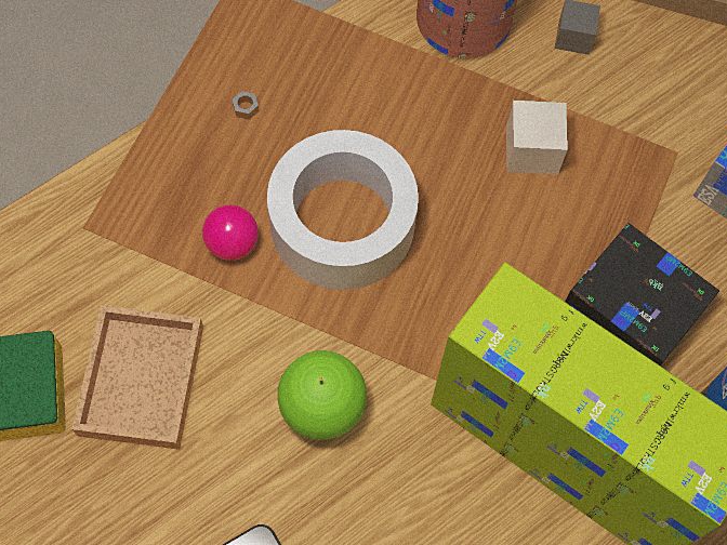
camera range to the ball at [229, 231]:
0.879 m.
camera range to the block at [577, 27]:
0.969 m.
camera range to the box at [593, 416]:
0.710 m.
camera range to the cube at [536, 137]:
0.913 m.
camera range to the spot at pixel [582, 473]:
0.772 m.
